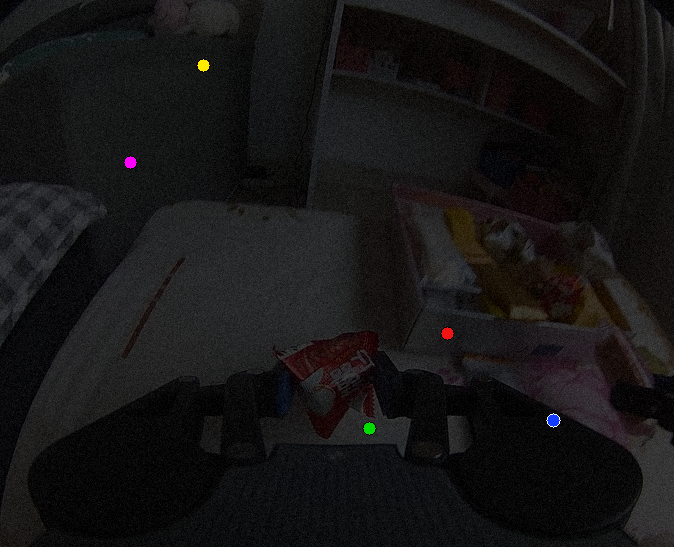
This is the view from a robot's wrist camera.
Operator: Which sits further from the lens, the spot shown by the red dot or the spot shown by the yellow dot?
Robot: spot shown by the yellow dot
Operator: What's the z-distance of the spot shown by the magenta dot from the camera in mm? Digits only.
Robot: 341
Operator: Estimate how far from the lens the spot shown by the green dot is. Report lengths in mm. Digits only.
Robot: 171
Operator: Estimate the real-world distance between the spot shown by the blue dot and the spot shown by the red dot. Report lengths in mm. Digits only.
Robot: 142
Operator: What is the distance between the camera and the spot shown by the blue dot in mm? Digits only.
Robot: 61
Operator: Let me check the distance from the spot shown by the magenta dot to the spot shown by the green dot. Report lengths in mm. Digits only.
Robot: 430
